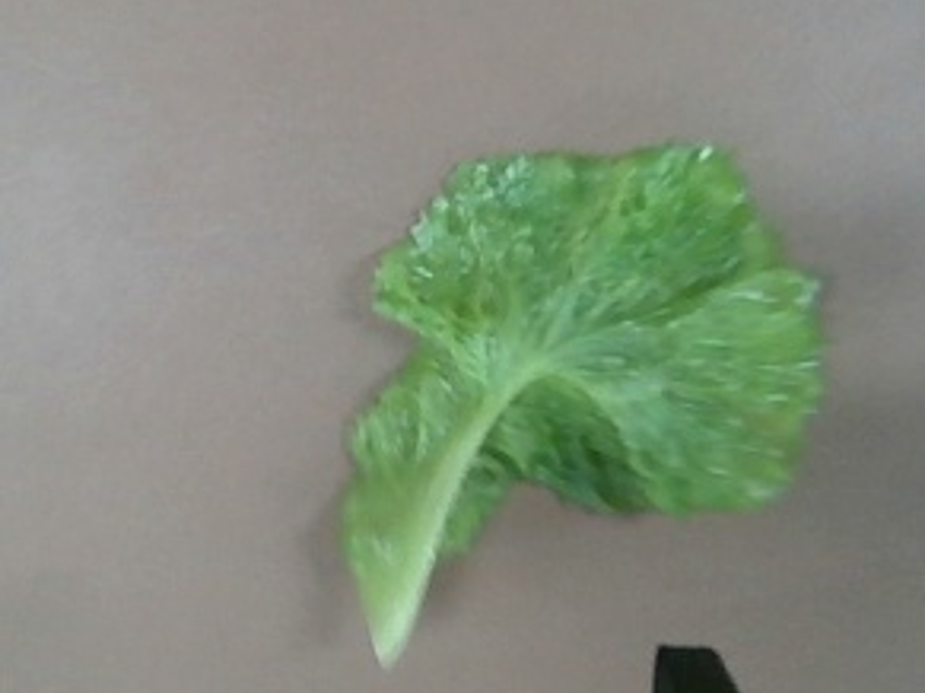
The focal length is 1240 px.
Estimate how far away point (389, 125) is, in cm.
37.6
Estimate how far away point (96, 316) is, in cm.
37.8
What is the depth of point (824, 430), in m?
0.375
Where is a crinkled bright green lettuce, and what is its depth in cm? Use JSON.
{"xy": [605, 313], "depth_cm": 36.0}
